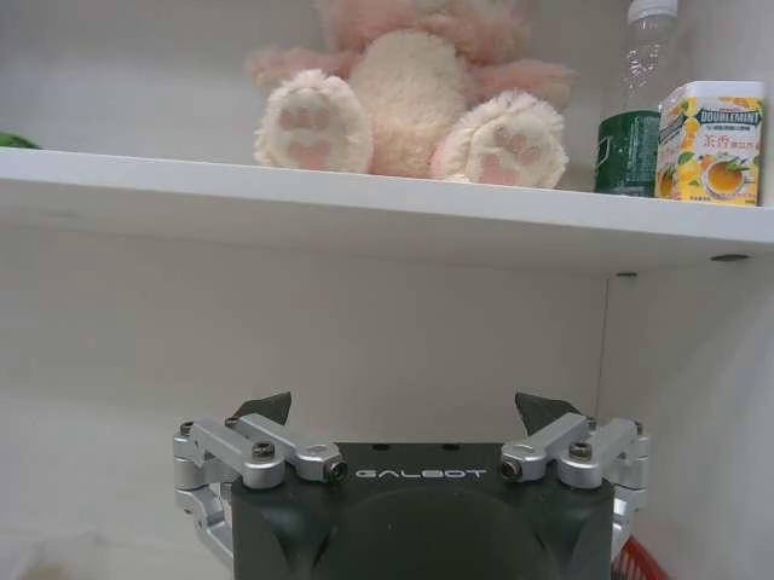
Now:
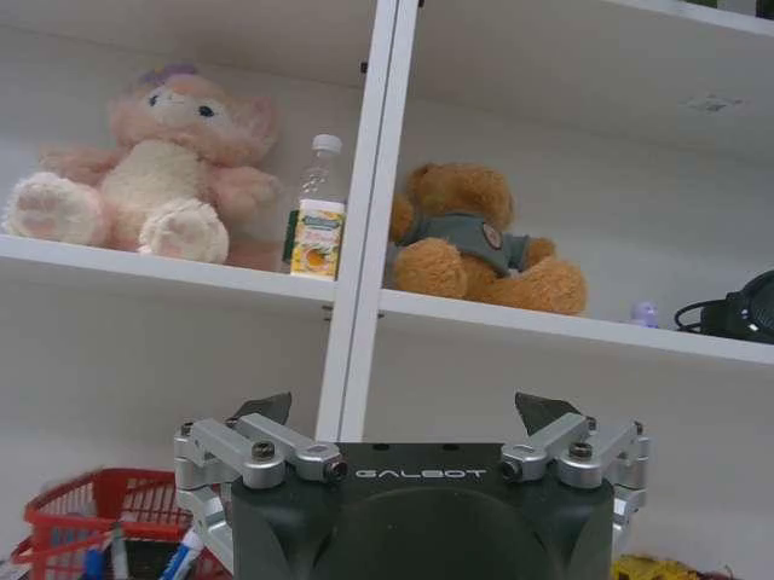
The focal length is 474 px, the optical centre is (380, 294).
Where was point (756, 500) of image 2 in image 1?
out of view
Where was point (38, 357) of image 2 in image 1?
[248, 333]
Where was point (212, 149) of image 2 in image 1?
[476, 37]
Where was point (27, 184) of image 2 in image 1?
[292, 88]
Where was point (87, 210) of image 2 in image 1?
[366, 126]
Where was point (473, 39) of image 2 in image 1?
out of view
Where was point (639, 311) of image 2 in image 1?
out of view
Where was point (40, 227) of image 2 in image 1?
[309, 155]
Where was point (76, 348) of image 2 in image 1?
[290, 322]
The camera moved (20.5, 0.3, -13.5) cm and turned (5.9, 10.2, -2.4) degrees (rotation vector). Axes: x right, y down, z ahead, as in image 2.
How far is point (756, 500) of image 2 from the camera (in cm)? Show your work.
Match in image 1: out of view, so can't triangulate
Depth ≈ 67.5 cm
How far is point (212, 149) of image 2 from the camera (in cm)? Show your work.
Match in image 1: (476, 37)
Lens distortion: small
Corrected for the turn = (476, 37) rotated by (-5.9, -10.2, 2.4) degrees = (397, 104)
Disparity in x = 397 - 212 = 185 px
Pixels from centre = 397 - 380 = 17 px
Depth = (focal length · move right - pixels from centre · move ahead) / disparity = (474 · 20.5 - 17 · (-13.5)) / 185 = (9717 - (-229.5)) / 185 = 9946.5 / 185 = 53.8 cm
